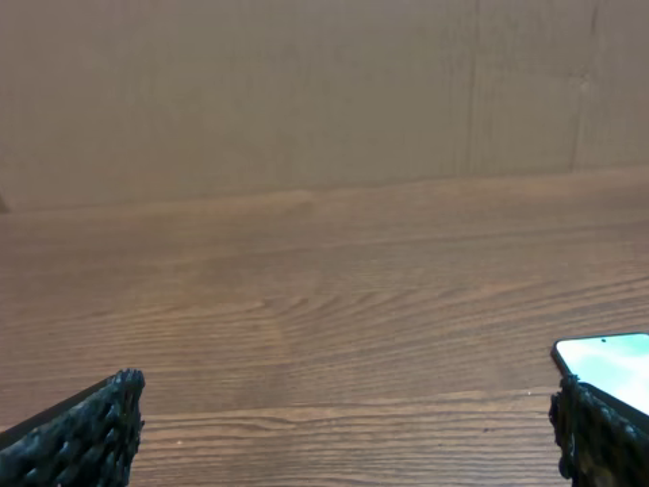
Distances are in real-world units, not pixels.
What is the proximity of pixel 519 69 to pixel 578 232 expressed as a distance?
0.23 m

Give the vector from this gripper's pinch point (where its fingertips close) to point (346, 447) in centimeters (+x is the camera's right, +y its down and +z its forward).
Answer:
(0.9, 9.1, 17.4)

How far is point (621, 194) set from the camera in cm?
51.1

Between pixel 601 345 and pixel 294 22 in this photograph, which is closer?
pixel 601 345

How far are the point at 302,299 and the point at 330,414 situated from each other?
0.13 meters

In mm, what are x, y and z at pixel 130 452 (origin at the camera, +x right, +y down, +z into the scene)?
(-41, 45, 96)

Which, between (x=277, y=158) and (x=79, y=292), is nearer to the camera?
(x=79, y=292)

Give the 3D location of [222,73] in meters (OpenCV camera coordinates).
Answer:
(-0.127, -0.212, 0.558)

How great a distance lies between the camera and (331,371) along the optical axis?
1.063 feet

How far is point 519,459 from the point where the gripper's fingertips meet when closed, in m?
0.21

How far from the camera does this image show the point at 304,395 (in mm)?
307

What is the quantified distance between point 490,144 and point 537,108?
0.240ft

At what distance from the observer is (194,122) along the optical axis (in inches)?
23.16

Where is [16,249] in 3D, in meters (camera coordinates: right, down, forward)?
(-0.377, 0.008, 0.561)

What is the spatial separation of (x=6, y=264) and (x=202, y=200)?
23.6cm

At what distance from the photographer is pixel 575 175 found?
0.57 m

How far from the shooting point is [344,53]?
0.54 m

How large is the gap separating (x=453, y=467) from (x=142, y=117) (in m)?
0.55

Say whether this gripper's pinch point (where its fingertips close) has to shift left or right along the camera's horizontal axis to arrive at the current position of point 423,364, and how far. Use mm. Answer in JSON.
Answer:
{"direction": "right", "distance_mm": 68}

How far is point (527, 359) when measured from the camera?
31.0cm

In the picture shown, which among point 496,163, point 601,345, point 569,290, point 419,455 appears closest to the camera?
point 419,455

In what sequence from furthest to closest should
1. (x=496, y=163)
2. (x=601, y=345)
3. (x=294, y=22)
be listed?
(x=496, y=163) → (x=294, y=22) → (x=601, y=345)

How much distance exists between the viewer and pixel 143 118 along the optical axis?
58.9cm

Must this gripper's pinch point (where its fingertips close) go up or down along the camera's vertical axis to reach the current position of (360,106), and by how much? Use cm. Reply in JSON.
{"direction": "up", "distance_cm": 21.2}

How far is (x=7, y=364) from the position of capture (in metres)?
0.37

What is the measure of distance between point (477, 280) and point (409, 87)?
284 millimetres

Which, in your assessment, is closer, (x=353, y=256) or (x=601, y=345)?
(x=601, y=345)
